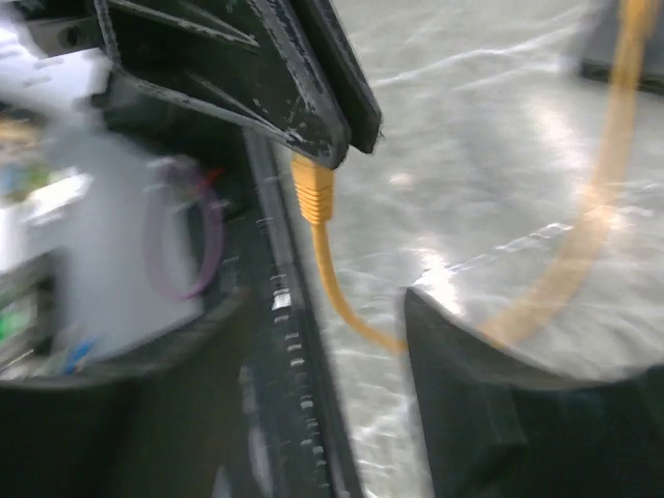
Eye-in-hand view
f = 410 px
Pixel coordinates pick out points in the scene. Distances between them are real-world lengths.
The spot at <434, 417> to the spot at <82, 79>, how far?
Roughly 403 mm in a straight line.
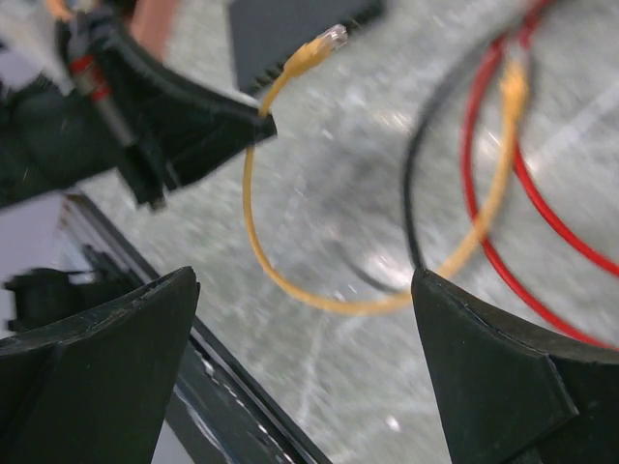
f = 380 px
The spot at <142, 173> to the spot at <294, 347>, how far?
Roughly 214 mm in a straight line.
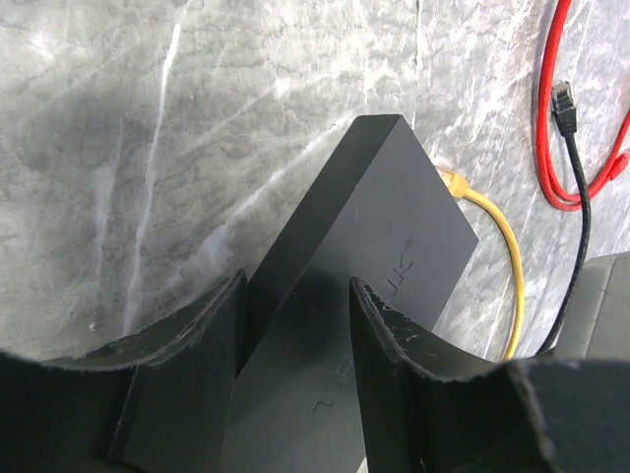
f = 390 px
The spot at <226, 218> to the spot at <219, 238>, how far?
Roughly 8 mm in a straight line.
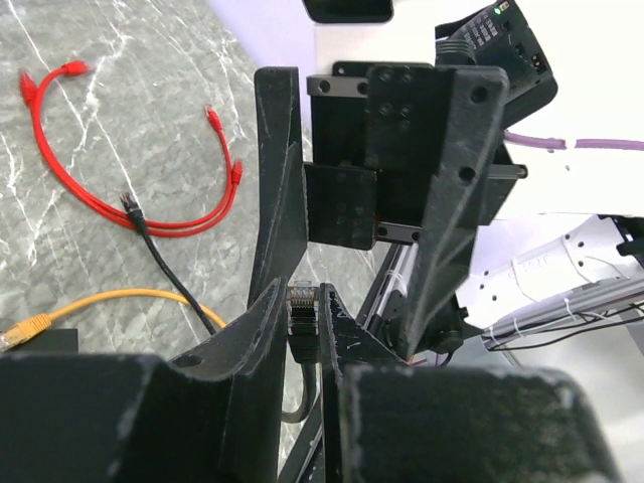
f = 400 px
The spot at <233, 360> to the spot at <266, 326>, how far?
Roughly 22 mm in a straight line.
